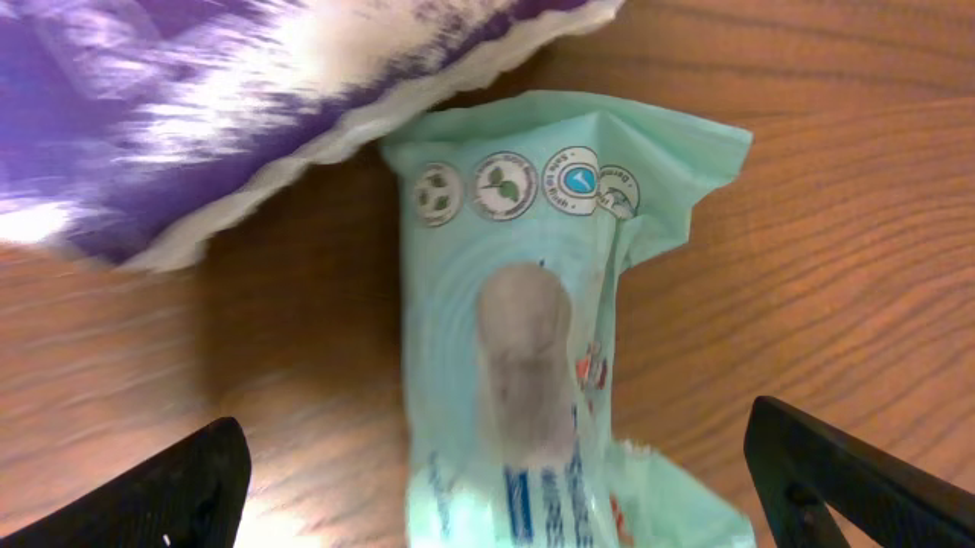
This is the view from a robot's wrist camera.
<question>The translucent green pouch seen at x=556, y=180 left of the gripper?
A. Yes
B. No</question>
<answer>B</answer>
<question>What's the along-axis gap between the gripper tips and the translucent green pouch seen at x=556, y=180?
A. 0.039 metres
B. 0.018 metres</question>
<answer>A</answer>
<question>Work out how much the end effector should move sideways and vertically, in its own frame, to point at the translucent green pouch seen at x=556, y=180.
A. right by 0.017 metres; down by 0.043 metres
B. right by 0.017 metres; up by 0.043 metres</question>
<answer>B</answer>
